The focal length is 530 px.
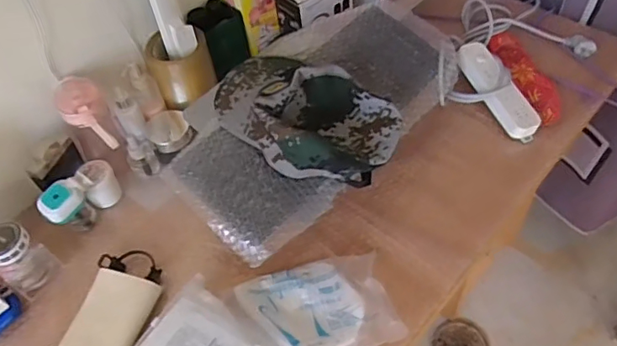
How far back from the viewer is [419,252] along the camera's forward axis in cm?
77.1

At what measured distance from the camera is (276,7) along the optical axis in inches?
38.32

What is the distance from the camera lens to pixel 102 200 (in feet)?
2.76

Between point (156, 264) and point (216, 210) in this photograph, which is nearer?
point (216, 210)

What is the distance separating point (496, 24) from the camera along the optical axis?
40.55 inches

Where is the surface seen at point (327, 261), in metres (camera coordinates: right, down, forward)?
(0.027, 0.128, 0.763)

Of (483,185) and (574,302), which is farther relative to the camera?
(574,302)

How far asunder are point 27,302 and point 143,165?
26.7 cm

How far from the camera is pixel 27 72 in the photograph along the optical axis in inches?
29.94

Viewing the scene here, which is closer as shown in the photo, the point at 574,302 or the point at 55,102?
the point at 55,102

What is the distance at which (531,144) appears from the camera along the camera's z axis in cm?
87.4

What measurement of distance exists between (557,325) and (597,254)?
246mm

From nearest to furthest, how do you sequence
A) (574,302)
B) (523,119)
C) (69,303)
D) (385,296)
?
(385,296) < (69,303) < (523,119) < (574,302)

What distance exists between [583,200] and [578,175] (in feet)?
0.27

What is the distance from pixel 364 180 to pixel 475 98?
29.9 centimetres

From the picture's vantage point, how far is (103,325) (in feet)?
2.33

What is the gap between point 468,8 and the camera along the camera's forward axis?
3.401 ft

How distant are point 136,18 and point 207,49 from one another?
0.12 meters

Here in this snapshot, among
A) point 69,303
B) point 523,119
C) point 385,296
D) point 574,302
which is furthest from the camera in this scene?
point 574,302

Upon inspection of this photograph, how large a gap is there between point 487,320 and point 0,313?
1193 mm

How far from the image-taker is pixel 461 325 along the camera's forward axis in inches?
56.98

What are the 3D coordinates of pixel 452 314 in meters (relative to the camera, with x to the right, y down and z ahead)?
(0.400, 0.393, 1.467)

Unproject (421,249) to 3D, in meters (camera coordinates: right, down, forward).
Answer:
(0.165, 0.113, 0.774)
